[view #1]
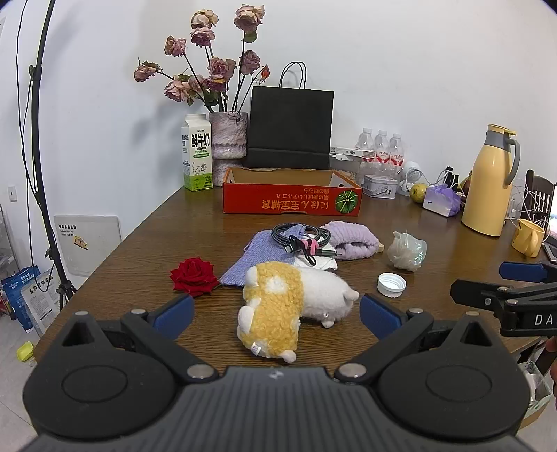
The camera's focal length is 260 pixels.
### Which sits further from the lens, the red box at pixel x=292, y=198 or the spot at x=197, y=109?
the spot at x=197, y=109

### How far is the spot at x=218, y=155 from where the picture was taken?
29.8 inches

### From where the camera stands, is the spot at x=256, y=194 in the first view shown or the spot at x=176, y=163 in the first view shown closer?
the spot at x=256, y=194 in the first view shown

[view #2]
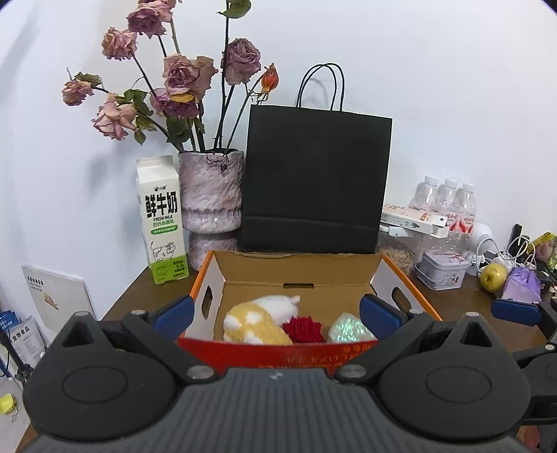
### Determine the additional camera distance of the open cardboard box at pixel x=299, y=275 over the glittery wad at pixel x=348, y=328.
7.5 inches

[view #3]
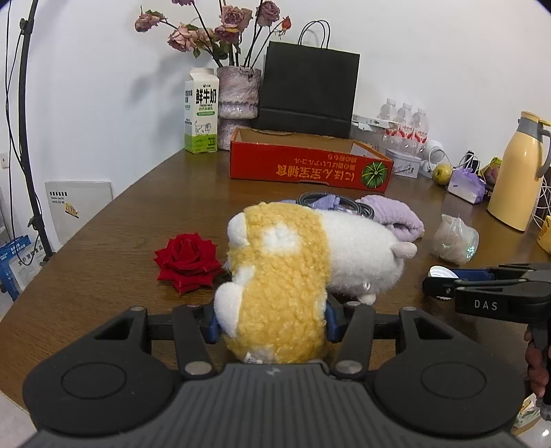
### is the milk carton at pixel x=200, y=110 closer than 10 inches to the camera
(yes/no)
no

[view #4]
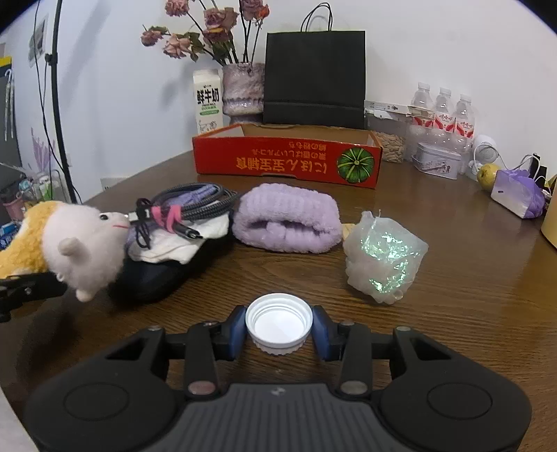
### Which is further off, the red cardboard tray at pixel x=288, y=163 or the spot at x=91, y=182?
the spot at x=91, y=182

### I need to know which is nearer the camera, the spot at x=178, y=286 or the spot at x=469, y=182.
the spot at x=178, y=286

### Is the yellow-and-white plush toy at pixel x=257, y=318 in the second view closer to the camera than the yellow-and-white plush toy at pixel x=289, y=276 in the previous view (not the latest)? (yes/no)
no

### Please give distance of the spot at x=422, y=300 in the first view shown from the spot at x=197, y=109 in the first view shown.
34.2 inches

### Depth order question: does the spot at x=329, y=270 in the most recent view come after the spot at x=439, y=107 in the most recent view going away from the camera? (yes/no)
no

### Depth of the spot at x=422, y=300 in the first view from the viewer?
12.4 inches

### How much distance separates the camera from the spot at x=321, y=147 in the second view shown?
16.7 inches

